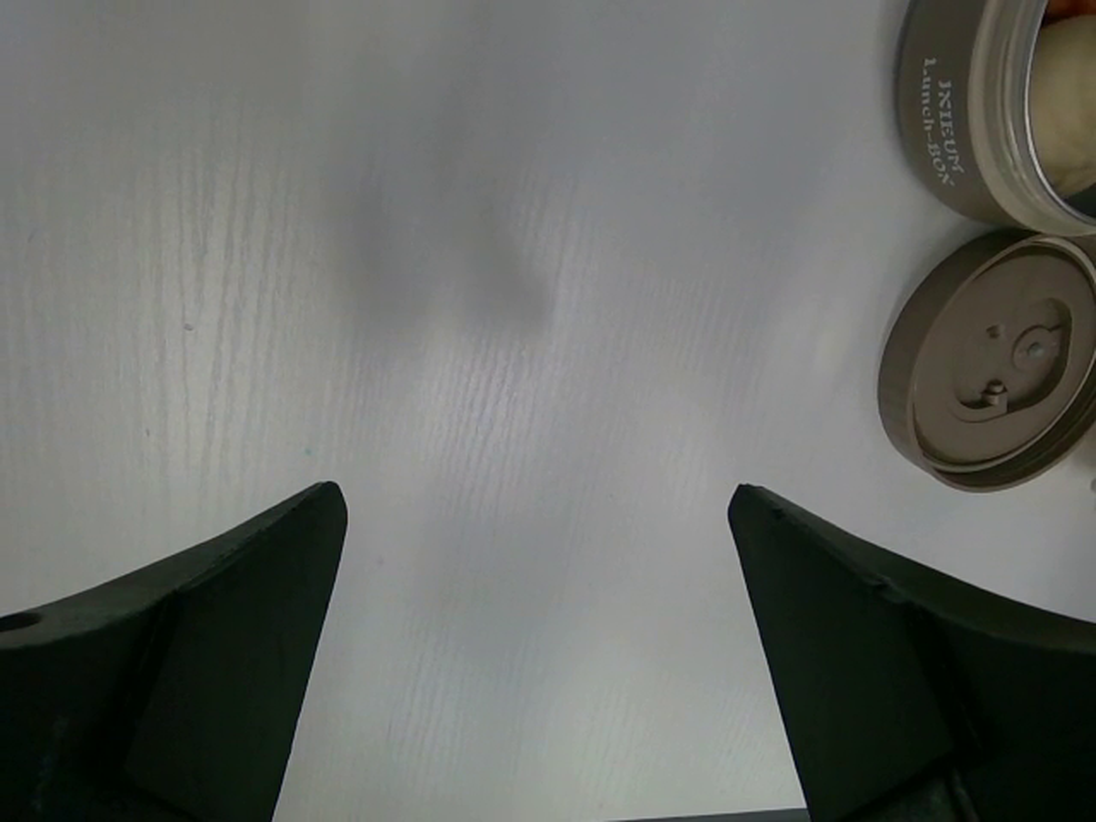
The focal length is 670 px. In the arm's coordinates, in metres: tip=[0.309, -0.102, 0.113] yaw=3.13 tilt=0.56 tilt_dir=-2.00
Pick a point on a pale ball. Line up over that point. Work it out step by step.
Pale ball: pixel (1071, 86)
Where the gripper would land: (475, 375)
Gap right in the picture ≈ 0.187 m
Gap up in the picture ≈ 0.098 m
Picture right, in the arm's axes = (cos(yaw), sin(yaw)) = (cos(3.13), sin(3.13)) = (-1.000, 0.012)
Picture up, in the arm's axes = (-sin(yaw), cos(yaw)) = (-0.012, -1.000)
Move = gap right × picture right + gap up × picture up = 0.187 × (-1.000, 0.012) + 0.098 × (-0.012, -1.000) = (-0.188, -0.096) m
New position = tip + move = (0.309, -0.102) + (-0.188, -0.096) = (0.121, -0.198) m
Length of the move = √((-0.188)² + (-0.096)²) = 0.211 m
Lined up to begin with (within 0.02 m)? 0.211 ≥ 0.02, so no
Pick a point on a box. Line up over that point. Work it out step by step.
Box: pixel (958, 103)
Where the gripper would land: (475, 375)
Gap right in the picture ≈ 0.153 m
Gap up in the picture ≈ 0.093 m
Picture right, in the arm's axes = (cos(yaw), sin(yaw)) = (cos(3.13), sin(3.13)) = (-1.000, 0.012)
Picture up, in the arm's axes = (-sin(yaw), cos(yaw)) = (-0.012, -1.000)
Move = gap right × picture right + gap up × picture up = 0.153 × (-1.000, 0.012) + 0.093 × (-0.012, -1.000) = (-0.154, -0.091) m
New position = tip + move = (0.309, -0.102) + (-0.154, -0.091) = (0.155, -0.193) m
Length of the move = √((-0.154)² + (-0.091)²) = 0.179 m
Lined up to begin with (within 0.02 m)? 0.179 ≥ 0.02, so no
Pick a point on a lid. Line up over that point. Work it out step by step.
Lid: pixel (997, 381)
Where the gripper would land: (475, 375)
Gap right in the picture ≈ 0.235 m
Gap up in the picture ≈ -0.016 m
Picture right, in the arm's axes = (cos(yaw), sin(yaw)) = (cos(3.13), sin(3.13)) = (-1.000, 0.012)
Picture up, in the arm's axes = (-sin(yaw), cos(yaw)) = (-0.012, -1.000)
Move = gap right × picture right + gap up × picture up = 0.235 × (-1.000, 0.012) + (-0.016) × (-0.012, -1.000) = (-0.235, 0.019) m
New position = tip + move = (0.309, -0.102) + (-0.235, 0.019) = (0.074, -0.083) m
Length of the move = √((-0.235)² + 0.019²) = 0.236 m
Lined up to begin with (within 0.02 m)? 0.236 ≥ 0.02, so no
